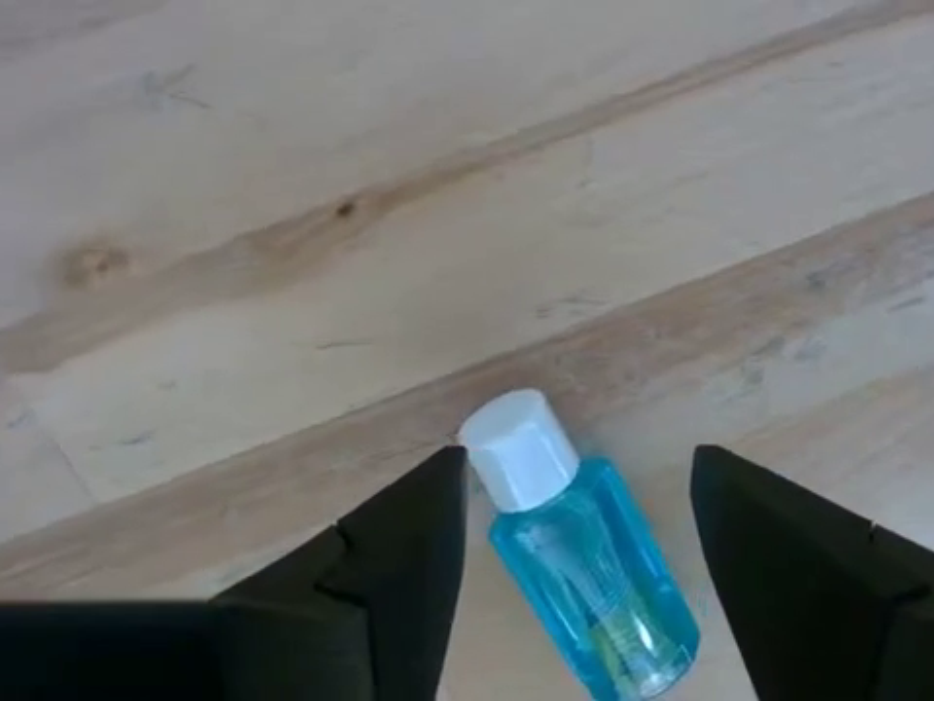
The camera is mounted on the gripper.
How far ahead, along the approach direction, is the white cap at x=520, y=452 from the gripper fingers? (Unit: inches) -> 1.1
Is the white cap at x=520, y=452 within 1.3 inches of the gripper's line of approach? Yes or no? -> Yes.
